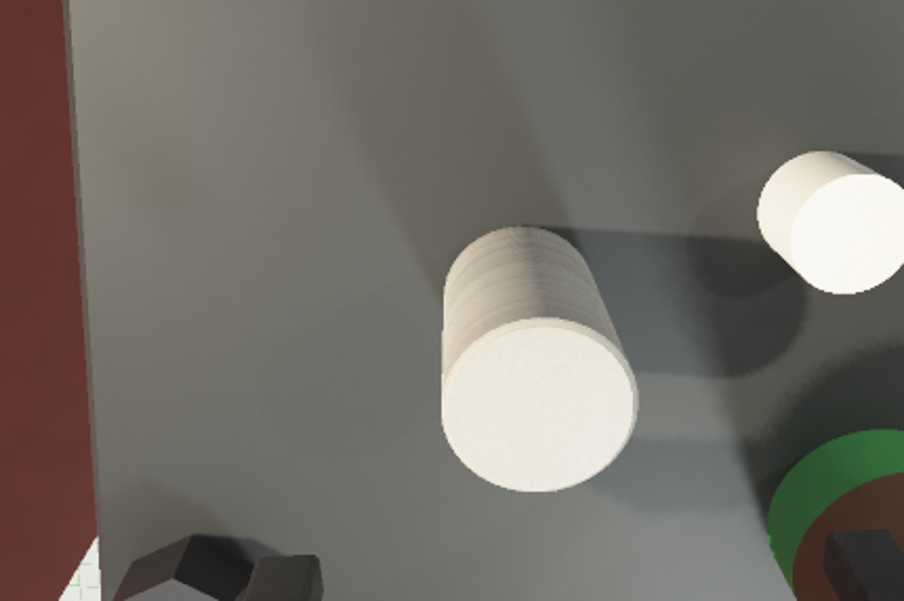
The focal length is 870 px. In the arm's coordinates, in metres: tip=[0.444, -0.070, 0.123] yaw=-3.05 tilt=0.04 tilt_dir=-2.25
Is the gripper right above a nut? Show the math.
Nut: pixel (171, 581)
Spot straight below the gripper: (544, 417)
Gap right in the image ≈ -0.074 m
Gap up in the image ≈ -0.023 m
Image right, in the arm's axes = (cos(yaw), sin(yaw)) = (cos(-3.05), sin(-3.05)) = (-0.996, -0.091)
Image up, in the arm's axes = (-sin(yaw), cos(yaw)) = (0.091, -0.996)
Move = gap right · image right + gap up · image up = -0.074 · (-0.996, -0.091) + (-0.023) · (0.091, -0.996) = (0.072, 0.030) m
Goal = tip + move = (0.444, -0.070) + (0.072, 0.030) = (0.516, -0.040) m
Distance to move = √(0.072² + 0.030²) = 0.078 m
Lined up (within 0.02 m)? 0.078 ≥ 0.02, so no
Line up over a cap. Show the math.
Cap: pixel (837, 221)
Spot straight below the gripper: (544, 417)
Gap right in the image ≈ 0.048 m
Gap up in the image ≈ 0.044 m
Image right, in the arm's axes = (cos(yaw), sin(yaw)) = (cos(-3.05), sin(-3.05)) = (-0.996, -0.091)
Image up, in the arm's axes = (-sin(yaw), cos(yaw)) = (0.091, -0.996)
Move = gap right · image right + gap up · image up = 0.048 · (-0.996, -0.091) + 0.044 · (0.091, -0.996) = (-0.044, -0.048) m
Goal = tip + move = (0.444, -0.070) + (-0.044, -0.048) = (0.400, -0.118) m
Distance to move = √((-0.044)² + (-0.048)²) = 0.065 m
Lined up before the move (within 0.02 m)? 0.065 ≥ 0.02, so no
